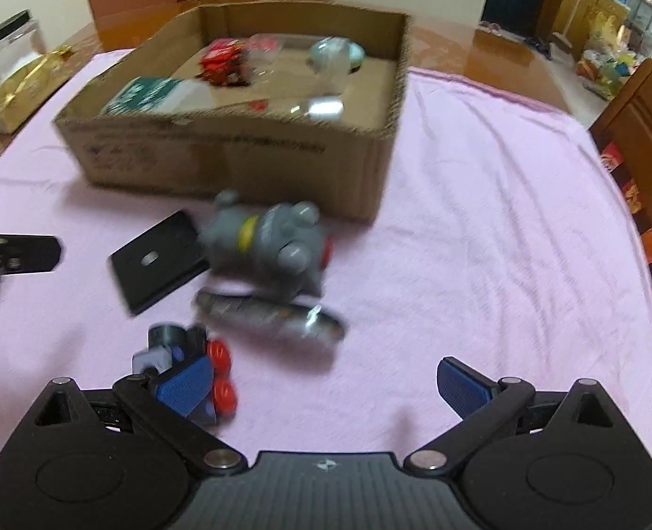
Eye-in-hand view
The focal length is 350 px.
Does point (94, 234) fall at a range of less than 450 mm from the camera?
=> yes
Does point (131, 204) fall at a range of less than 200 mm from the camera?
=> no
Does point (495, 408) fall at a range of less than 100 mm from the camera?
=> yes
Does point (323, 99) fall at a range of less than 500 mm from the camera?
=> yes
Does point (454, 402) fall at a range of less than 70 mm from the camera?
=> no
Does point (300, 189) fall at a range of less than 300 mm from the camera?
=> yes
